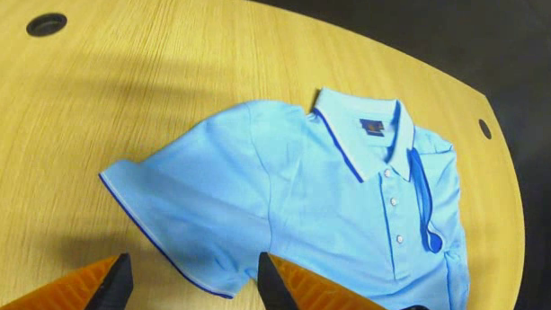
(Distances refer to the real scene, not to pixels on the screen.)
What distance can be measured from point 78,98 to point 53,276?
0.199 m

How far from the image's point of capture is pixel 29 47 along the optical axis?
0.229 m

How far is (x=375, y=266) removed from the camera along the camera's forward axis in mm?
275

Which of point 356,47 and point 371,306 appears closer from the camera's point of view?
point 371,306

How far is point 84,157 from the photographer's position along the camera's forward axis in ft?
0.701

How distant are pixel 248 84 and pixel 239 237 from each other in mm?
195

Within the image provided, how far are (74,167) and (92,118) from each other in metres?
0.061

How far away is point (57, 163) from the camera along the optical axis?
0.657 ft

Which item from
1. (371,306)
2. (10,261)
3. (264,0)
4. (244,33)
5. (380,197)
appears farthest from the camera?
(264,0)

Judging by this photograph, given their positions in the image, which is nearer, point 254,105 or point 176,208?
point 176,208

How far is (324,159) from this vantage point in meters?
0.297

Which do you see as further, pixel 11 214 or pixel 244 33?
pixel 244 33

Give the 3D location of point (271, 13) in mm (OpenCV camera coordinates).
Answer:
(6, -262, 422)

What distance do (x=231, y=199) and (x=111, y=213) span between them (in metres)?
0.105

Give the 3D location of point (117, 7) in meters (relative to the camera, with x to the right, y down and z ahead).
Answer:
(-0.209, -0.238, 0.308)

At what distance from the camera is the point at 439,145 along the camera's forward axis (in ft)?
1.348

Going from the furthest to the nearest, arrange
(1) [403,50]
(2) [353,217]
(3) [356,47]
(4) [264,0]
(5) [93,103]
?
(1) [403,50] → (3) [356,47] → (4) [264,0] → (2) [353,217] → (5) [93,103]

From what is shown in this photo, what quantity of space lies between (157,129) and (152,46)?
13.4 centimetres

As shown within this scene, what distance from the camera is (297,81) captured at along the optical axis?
0.361 meters

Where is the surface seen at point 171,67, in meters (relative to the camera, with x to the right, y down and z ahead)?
(-0.114, -0.113, 0.294)

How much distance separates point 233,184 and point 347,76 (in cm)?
26.7

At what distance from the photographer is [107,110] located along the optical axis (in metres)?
0.242

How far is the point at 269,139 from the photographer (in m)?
0.290
